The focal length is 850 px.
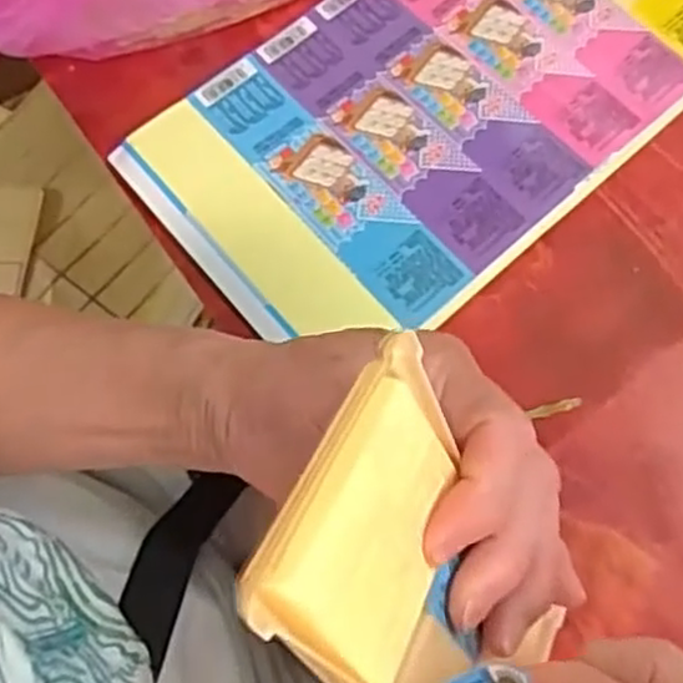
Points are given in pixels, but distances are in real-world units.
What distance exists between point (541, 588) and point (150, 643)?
16.8 cm

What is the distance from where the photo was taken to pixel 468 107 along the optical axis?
0.42 metres

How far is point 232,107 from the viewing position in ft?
1.42

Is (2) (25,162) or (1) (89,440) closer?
(1) (89,440)

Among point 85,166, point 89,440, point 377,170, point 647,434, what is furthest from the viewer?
point 85,166

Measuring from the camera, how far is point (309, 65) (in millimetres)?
436

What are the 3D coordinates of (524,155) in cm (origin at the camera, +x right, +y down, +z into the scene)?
(9.0, -9.2, 40.5)

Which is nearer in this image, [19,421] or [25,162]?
[19,421]

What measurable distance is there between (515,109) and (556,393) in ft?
0.48

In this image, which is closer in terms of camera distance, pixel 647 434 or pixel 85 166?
pixel 647 434

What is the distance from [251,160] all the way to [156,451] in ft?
0.55

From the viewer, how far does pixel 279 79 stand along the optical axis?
17.10 inches

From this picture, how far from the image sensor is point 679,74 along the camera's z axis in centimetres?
41.1

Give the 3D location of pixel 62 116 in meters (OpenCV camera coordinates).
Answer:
(-0.301, -0.247, 0.923)

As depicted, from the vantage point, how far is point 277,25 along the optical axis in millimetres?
448

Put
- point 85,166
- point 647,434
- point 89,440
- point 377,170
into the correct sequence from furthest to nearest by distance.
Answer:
point 85,166
point 377,170
point 647,434
point 89,440

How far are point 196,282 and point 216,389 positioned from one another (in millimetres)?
128

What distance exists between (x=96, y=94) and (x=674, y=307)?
0.31 m

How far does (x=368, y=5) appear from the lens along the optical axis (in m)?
0.45

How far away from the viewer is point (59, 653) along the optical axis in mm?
312

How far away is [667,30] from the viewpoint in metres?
0.42

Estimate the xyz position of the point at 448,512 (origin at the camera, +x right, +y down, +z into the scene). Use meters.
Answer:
(0.029, 0.046, 0.236)

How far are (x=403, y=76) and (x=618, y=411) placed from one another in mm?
199
